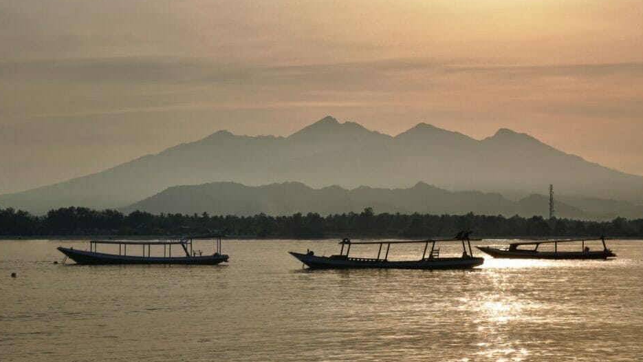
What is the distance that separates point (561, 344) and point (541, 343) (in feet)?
4.98

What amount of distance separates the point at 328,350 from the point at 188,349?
10.6 m

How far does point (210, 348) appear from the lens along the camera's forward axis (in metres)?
73.7

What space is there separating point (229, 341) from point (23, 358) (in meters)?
15.9

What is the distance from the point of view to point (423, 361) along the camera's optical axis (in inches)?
2656

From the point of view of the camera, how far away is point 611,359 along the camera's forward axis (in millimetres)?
68764

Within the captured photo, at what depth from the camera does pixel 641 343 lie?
7688 cm

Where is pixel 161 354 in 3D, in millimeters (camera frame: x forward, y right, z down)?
(71423, -11699, 12628)

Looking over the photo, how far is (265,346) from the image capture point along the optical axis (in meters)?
74.4

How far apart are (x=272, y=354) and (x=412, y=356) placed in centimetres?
1004

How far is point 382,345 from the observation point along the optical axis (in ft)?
244

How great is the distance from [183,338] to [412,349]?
18960mm

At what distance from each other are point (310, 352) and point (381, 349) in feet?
17.6

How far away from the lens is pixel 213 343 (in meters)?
76.5

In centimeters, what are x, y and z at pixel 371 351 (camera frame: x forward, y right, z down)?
(7153, 362, 1245)

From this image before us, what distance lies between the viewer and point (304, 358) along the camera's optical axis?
68787 mm

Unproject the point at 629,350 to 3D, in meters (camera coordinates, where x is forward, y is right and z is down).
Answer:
(72.95, 22.99, 12.65)

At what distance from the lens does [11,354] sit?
71.6m
